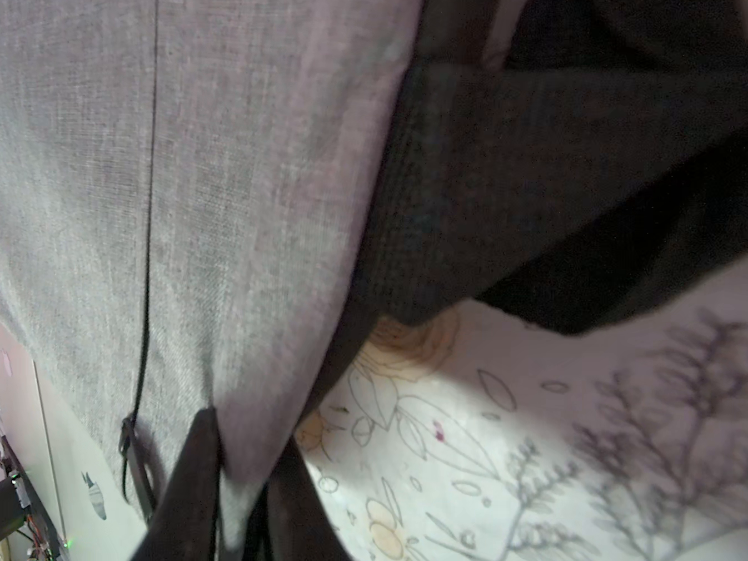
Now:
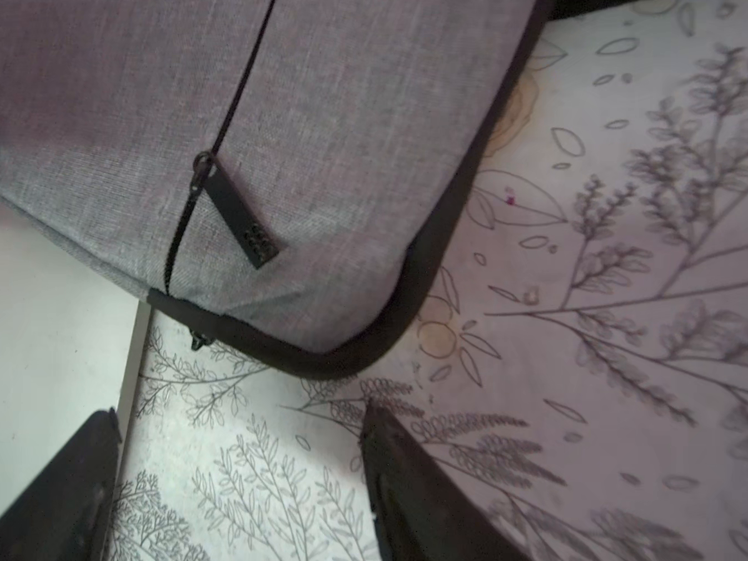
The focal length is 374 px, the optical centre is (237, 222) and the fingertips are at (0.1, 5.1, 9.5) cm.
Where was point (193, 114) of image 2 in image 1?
[123, 363]
